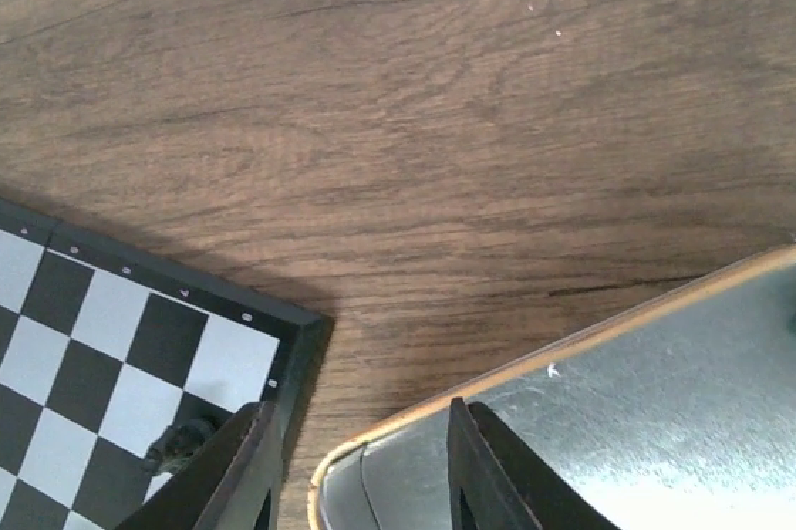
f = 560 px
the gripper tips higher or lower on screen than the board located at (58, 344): lower
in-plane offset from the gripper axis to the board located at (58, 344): 13.4 centimetres left, then 7.5 centimetres down
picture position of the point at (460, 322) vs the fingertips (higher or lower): higher
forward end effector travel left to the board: 12.8 centimetres
